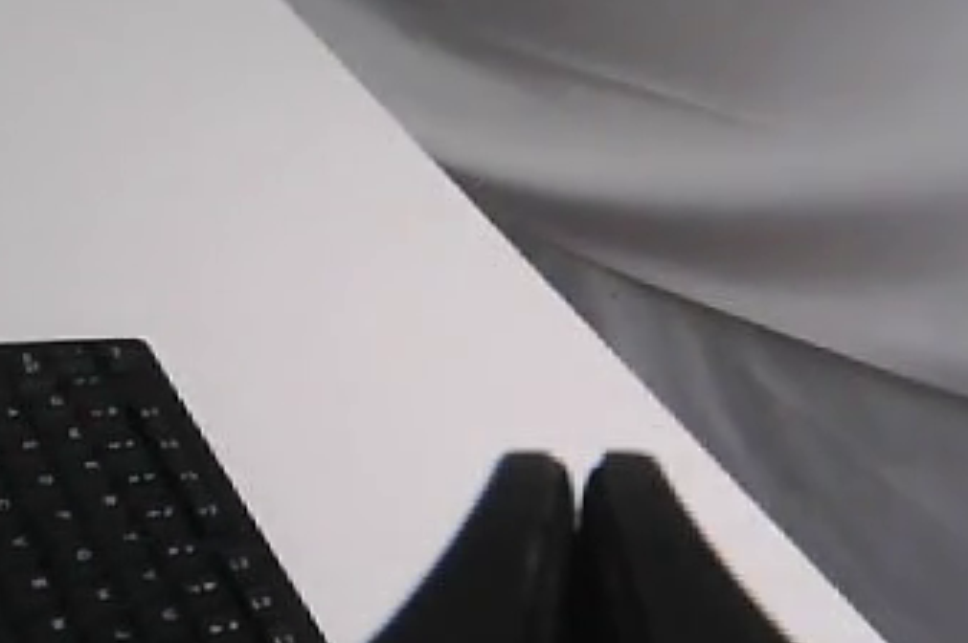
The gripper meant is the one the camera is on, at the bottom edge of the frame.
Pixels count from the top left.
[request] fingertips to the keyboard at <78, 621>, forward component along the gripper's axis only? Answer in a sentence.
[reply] In the gripper's forward direction, the gap from the tips to the keyboard at <78, 621> measures 30.2 centimetres.
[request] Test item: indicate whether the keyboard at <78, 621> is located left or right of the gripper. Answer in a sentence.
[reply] To reach the keyboard at <78, 621>, the hand has to go left.
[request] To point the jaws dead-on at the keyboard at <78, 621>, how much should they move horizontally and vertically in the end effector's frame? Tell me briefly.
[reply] It's 15.8 centimetres to the left and 21.4 centimetres down.
